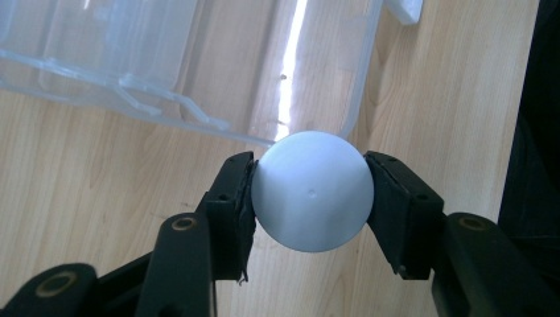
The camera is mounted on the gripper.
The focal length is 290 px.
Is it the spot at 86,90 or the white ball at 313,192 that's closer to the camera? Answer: The white ball at 313,192.
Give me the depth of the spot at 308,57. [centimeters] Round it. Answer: 29 centimeters.
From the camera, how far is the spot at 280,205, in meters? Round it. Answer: 0.08 meters.
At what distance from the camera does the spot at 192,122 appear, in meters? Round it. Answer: 0.31 meters.
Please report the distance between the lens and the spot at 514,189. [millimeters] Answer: 345 millimeters.
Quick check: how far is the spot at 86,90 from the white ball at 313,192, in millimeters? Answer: 354 millimeters.
